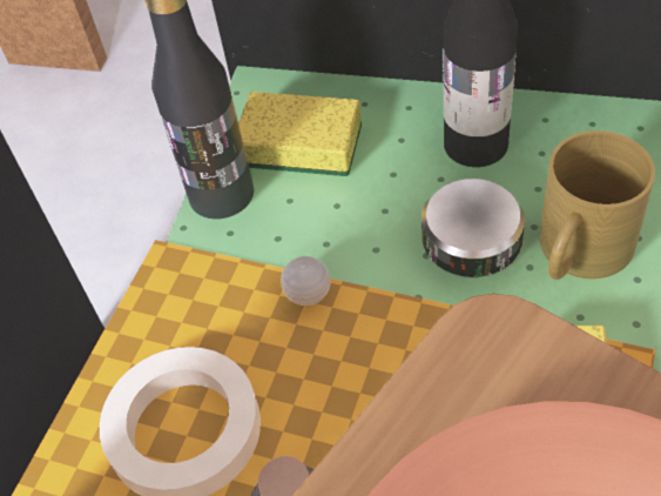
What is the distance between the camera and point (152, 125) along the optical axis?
1809 mm

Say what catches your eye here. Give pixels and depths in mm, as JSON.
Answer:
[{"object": "bottle", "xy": [195, 104], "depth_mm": 725}, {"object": "mug", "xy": [588, 225], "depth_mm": 705}, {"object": "ball", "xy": [305, 280], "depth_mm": 737}]

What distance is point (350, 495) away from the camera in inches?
13.10

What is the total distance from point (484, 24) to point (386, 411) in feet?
1.48

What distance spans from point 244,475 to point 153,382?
10.1 cm

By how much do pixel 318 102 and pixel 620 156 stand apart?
28.0 cm

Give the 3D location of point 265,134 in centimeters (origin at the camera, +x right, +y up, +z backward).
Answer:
(-5.8, 10.2, -84.6)

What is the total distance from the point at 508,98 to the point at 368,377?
0.27m

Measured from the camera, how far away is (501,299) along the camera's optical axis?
0.38 metres

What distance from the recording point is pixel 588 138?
2.413 feet

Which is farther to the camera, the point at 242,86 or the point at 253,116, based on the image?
the point at 242,86

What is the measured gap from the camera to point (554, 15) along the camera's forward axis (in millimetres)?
822

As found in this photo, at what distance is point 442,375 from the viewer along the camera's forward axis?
1.176 ft

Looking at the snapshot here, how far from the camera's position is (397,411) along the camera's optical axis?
35.1 cm

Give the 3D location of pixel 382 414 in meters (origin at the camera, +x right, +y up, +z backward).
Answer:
(0.019, -0.062, -0.351)

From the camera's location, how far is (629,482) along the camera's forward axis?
314mm
